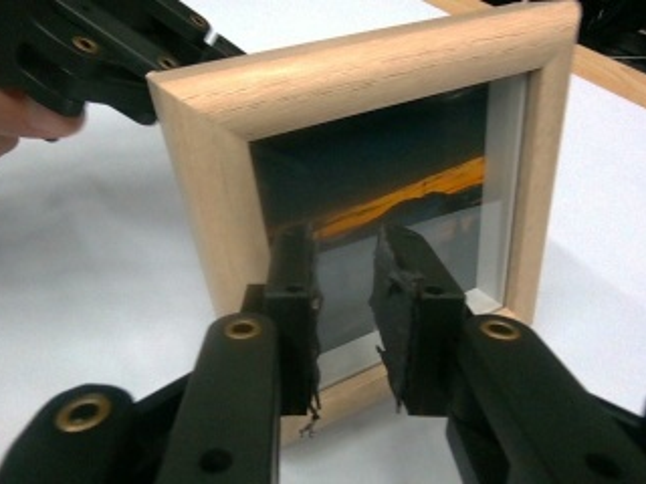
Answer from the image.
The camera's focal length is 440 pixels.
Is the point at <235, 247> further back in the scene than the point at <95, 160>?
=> no
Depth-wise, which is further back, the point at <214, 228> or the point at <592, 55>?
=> the point at <592, 55>
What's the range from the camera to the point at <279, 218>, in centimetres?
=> approx. 10.0 cm
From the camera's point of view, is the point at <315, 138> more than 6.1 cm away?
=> yes
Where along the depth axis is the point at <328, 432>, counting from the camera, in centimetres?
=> approx. 16.1 cm
